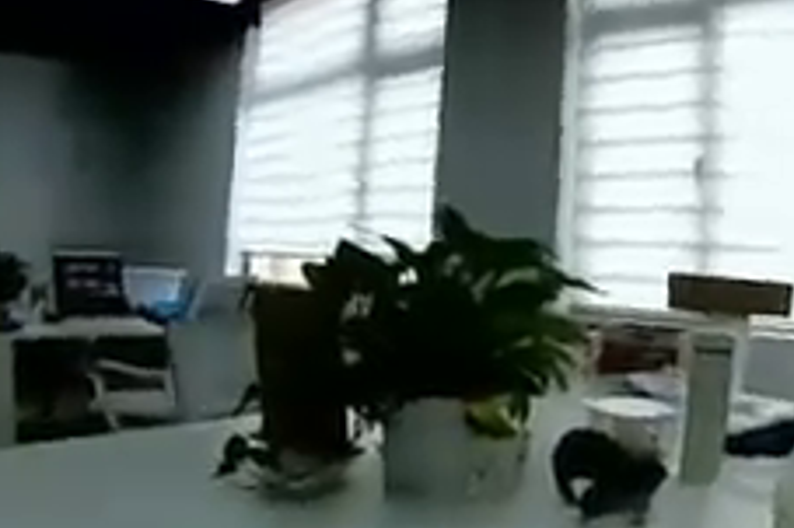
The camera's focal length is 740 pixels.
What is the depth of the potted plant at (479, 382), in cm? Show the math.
True size ≈ 32.8 cm
Endpoints: (432, 241), (513, 484)
Apparent size = √((513 − 432)² + (484 − 241)²) = 256 px
Distance = focal length × true size / apparent size = 740 × 32.8 / 256 = 94.8 cm
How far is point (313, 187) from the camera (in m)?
3.74
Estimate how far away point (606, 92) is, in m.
2.61
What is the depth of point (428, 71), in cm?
319.5
